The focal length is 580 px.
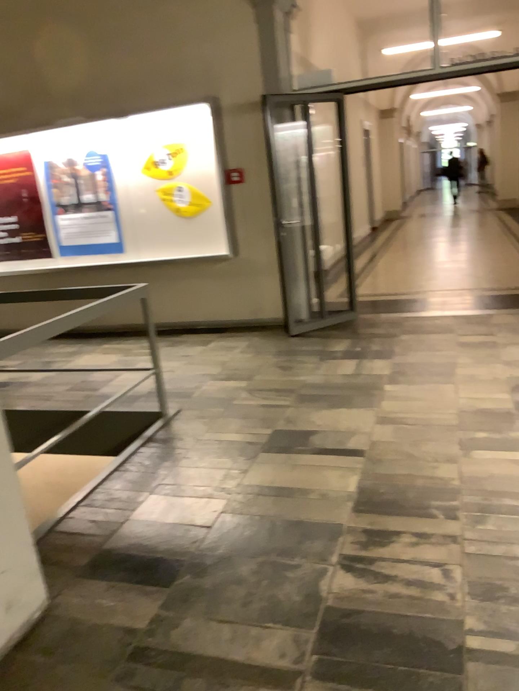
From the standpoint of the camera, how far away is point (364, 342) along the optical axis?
16.2 feet

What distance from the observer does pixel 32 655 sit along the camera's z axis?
6.32 feet

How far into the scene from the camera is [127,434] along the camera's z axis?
398 cm

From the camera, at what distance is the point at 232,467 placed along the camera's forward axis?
10.0 ft

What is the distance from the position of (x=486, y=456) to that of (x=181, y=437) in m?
1.71

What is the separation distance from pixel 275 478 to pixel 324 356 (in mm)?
1972

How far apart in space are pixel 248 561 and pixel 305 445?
1.03 metres

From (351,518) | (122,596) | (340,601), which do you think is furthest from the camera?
(351,518)

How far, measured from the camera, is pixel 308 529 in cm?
244

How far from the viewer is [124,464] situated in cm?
318

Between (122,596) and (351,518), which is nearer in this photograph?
(122,596)

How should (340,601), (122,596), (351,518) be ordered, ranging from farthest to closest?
(351,518)
(122,596)
(340,601)

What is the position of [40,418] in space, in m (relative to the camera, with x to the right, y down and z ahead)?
(-1.62, 0.55, 4.25)

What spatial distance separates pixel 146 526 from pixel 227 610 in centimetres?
69

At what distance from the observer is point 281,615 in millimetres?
1976

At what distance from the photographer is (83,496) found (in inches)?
114

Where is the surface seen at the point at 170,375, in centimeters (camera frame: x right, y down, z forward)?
(-73, 26, 469)

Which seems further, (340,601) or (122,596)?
(122,596)

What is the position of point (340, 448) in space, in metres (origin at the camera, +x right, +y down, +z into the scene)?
(0.43, 0.57, 3.13)

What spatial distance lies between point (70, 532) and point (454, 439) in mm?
1958

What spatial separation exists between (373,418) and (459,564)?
4.54 feet

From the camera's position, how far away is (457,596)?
197 cm
